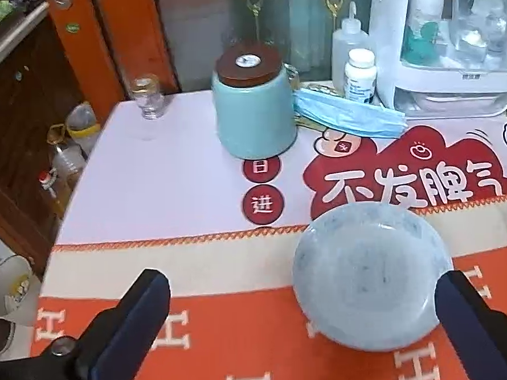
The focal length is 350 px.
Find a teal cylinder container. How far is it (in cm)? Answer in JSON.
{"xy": [251, 89], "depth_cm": 41.6}
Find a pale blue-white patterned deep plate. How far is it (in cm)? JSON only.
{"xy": [368, 261], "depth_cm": 38.8}
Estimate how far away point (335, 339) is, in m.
0.31
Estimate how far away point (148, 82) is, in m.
0.54
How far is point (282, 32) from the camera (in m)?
0.61
